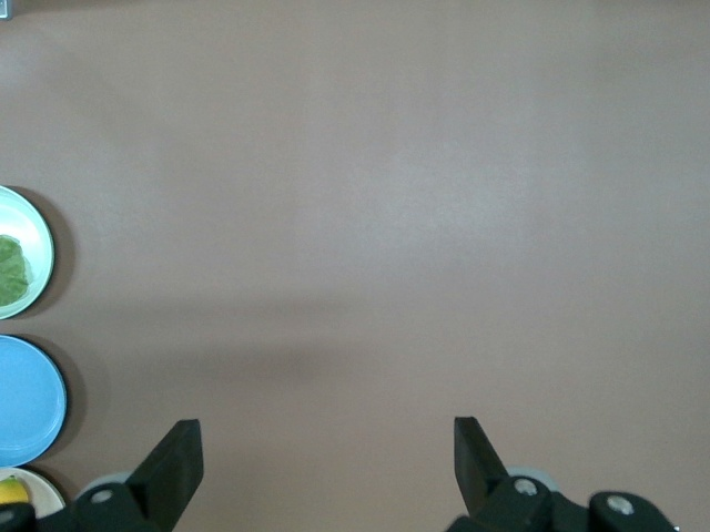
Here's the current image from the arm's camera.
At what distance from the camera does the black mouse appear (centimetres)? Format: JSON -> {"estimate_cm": null}
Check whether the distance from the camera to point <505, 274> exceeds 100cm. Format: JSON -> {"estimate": false}
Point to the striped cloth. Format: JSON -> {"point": null}
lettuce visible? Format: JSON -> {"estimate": true}
